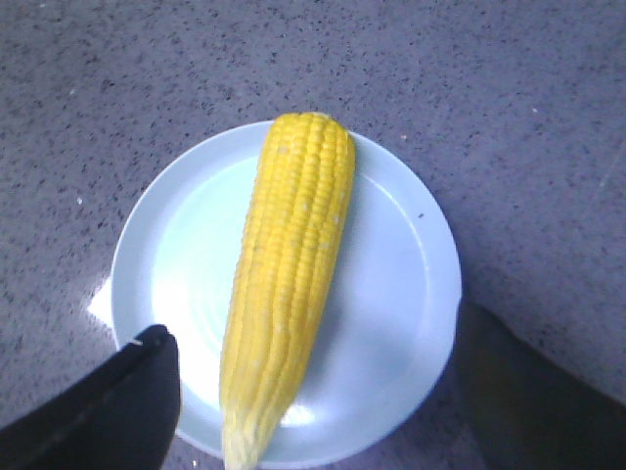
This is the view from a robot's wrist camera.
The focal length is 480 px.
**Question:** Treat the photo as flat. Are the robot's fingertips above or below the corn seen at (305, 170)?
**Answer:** below

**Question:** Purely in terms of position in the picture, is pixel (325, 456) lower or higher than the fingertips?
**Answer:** lower

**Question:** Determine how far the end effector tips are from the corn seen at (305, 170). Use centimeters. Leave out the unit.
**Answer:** 13.0

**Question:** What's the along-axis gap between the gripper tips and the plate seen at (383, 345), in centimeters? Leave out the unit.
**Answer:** 12.3

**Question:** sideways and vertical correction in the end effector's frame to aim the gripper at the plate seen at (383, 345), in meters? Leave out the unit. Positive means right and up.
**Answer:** +0.036, -0.082

